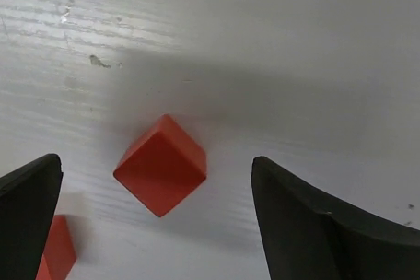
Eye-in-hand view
The lateral offset of the loose red-orange cube at pixel 160,164 from the gripper fingertips is 0.1 inches right.
